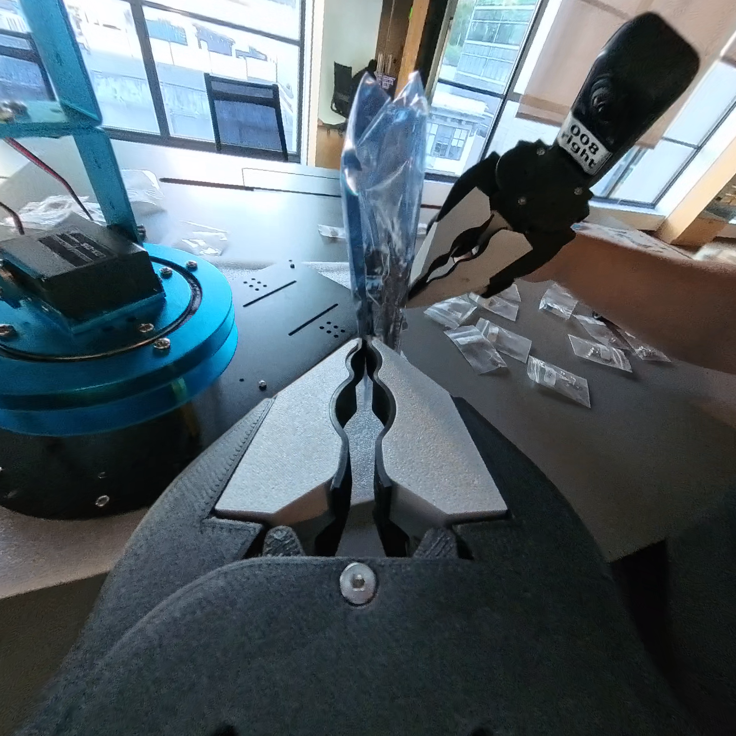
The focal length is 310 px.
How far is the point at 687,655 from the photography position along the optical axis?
16.2 centimetres

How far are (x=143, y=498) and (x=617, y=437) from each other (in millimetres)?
347

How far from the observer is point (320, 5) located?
2.099m

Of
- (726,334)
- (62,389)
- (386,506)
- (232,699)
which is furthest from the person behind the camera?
(726,334)

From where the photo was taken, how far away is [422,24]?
8.051 feet

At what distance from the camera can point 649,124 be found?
0.163 meters

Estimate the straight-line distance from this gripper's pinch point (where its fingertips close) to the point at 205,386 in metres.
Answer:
0.088

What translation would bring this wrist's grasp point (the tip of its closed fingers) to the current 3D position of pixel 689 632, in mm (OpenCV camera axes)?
(175, 158, 15)

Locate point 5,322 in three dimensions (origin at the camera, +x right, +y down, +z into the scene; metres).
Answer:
(-0.155, -0.019, 0.132)

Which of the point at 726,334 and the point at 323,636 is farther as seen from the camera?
the point at 726,334

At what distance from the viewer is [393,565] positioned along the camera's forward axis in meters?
0.052

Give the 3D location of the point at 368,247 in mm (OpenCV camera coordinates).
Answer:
(0, -46, 119)

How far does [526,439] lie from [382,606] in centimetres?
23.4

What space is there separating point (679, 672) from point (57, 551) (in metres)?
0.312

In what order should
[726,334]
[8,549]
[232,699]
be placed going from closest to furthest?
[232,699] < [8,549] < [726,334]

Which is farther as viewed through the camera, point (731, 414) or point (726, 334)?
point (731, 414)

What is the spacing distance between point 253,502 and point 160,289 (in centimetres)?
13.9

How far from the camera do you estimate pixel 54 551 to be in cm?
14.1

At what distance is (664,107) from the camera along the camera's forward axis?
15.4 centimetres

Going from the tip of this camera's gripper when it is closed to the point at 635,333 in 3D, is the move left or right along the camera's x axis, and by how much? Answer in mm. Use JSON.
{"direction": "right", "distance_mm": 291}

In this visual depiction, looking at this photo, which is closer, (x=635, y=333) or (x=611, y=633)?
(x=611, y=633)

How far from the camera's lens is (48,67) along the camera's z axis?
0.114 meters

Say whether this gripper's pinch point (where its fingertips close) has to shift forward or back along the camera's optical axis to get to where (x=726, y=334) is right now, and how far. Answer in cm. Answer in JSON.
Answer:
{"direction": "forward", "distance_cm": 14.3}

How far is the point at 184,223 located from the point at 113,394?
1.046 feet

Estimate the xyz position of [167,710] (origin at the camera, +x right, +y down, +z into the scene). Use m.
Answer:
(-0.025, 0.043, 0.039)

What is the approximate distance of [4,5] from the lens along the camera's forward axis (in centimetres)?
205.9

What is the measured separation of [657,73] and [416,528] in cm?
23.0
